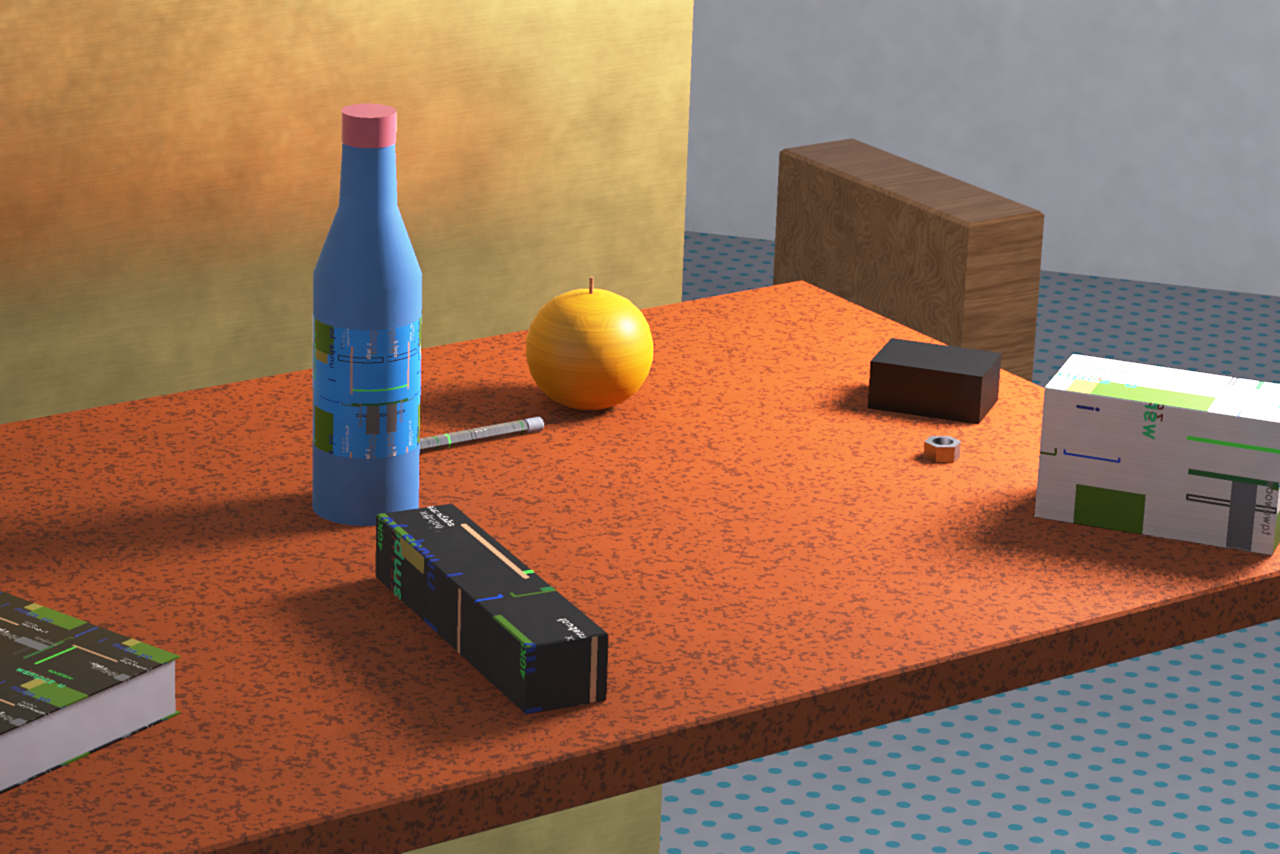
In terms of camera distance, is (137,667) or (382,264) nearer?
(137,667)

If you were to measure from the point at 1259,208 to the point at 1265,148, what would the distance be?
8.4 centimetres

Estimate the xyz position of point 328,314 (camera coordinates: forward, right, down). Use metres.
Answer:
(1.970, -0.171, -0.062)

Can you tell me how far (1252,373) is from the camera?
15.028 ft

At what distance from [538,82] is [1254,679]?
1459 millimetres

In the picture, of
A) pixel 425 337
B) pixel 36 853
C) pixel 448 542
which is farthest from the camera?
pixel 425 337

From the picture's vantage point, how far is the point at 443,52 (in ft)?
7.965

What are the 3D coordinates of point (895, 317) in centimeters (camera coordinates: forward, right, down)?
(381.7, 27.2, -11.6)

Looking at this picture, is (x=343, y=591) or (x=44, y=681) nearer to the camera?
(x=44, y=681)

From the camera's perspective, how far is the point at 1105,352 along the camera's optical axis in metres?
4.640

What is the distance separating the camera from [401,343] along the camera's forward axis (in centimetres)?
197.6

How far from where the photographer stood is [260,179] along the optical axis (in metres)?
2.376

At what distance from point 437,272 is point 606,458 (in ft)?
1.311

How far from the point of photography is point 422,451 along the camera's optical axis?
211.4cm

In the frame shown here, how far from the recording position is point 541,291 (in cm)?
253.5

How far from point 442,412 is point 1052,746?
56.82 inches

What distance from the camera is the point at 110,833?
1636 millimetres
